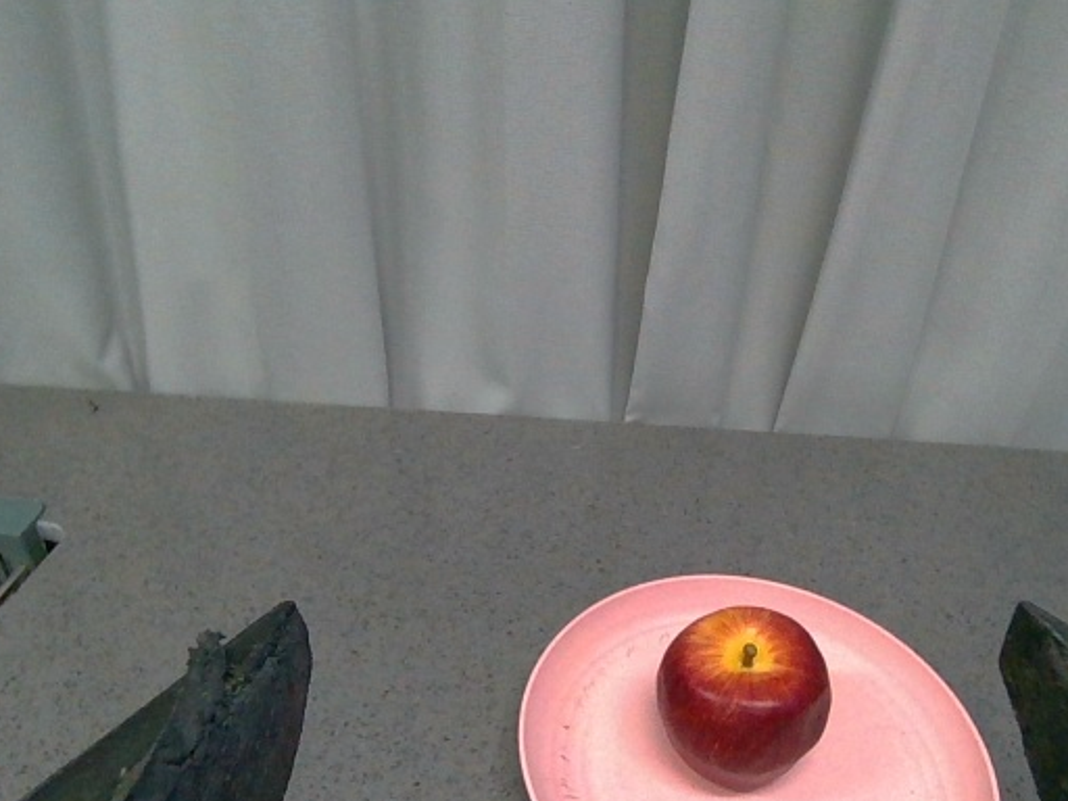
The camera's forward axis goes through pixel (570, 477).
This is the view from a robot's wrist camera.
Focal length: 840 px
With axes x right, y down, z forward, give the vector in centimetres that goes from the camera to the apple.
Answer: (7.6, 9.1, 36.9)
